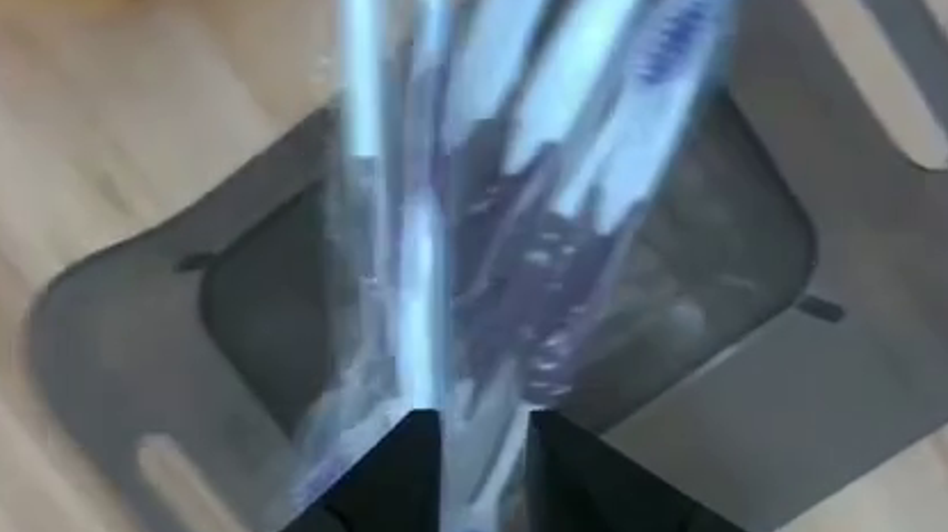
The wrapped toothbrush at (378, 172) lies to the gripper's left.
As shown by the wrist cam, the gripper reaches the wrapped toothbrush at (378, 172) in aim by moving up.
Right now, the grey bin at (919, 291) is 0.179 meters from the gripper tips.
Along the tool axis, the wrapped toothbrush at (378, 172) sits beyond the tool tip by 0.070 meters.
